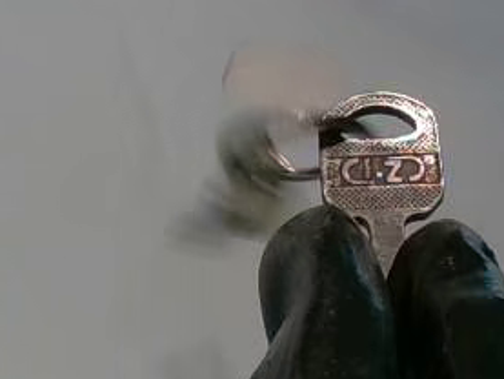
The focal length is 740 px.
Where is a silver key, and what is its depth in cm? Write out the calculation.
Location: (384, 181)
Endpoints: (322, 189), (443, 176)
Span in pixels = sqrt((443 - 322)^2 + (189 - 176)^2) = 122 px
Physical span: about 1.8 cm
Depth = focal length * physical span / span in pixels = 740 * 1.8 / 122 = 10.9 cm
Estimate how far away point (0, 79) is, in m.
0.201
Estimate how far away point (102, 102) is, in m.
0.209
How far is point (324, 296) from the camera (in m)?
0.075
